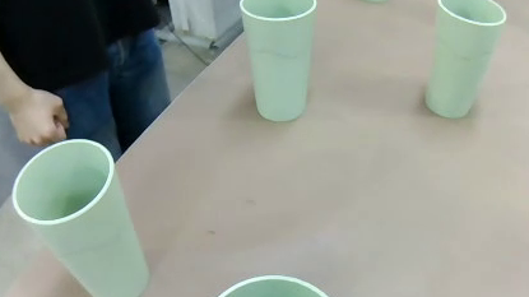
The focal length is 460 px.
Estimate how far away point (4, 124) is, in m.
2.04
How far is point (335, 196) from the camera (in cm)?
52.7
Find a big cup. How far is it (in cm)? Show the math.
Position in the image: (274, 94)
Edges: (250, 54), (311, 54)
Size in the image = 311 - 250 = 61 px
True size ≈ 7.3 cm
Distance = focal length · true size / size in the image = 460 · 7.3 / 61 = 55.0 cm
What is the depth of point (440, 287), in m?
0.45
